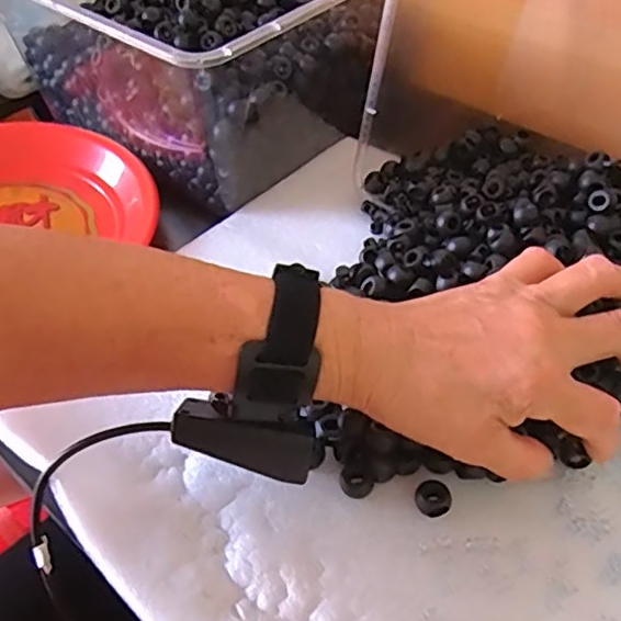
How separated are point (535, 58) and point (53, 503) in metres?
0.477

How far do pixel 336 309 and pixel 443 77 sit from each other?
370mm

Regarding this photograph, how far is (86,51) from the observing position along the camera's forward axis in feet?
1.666

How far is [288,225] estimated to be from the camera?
48.9 cm

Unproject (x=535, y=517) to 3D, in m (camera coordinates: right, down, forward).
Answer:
(0.113, 0.104, 0.318)

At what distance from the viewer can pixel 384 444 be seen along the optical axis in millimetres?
328

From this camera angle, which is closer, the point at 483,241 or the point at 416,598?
the point at 416,598

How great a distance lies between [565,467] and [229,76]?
1.144 feet

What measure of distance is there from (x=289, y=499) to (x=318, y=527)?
2.2 centimetres

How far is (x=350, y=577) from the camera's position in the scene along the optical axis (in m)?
0.305

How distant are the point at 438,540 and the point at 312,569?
6.3 centimetres

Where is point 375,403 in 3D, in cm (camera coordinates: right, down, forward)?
(2.9, 4.1, 28.3)

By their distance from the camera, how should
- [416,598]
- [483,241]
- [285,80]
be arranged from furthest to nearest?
[285,80], [483,241], [416,598]

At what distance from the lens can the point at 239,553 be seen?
1.040 feet

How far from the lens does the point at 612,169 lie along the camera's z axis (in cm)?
47.2

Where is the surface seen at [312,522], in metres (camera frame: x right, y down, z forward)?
(0.001, 0.108, 0.324)

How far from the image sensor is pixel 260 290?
0.935 ft

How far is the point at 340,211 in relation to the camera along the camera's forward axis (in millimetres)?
492

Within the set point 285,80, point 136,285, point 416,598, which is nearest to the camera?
point 136,285

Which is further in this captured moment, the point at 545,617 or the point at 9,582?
the point at 9,582

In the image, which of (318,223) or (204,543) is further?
(318,223)

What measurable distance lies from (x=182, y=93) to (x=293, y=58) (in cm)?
8.8

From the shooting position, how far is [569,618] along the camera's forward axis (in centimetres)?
28.6
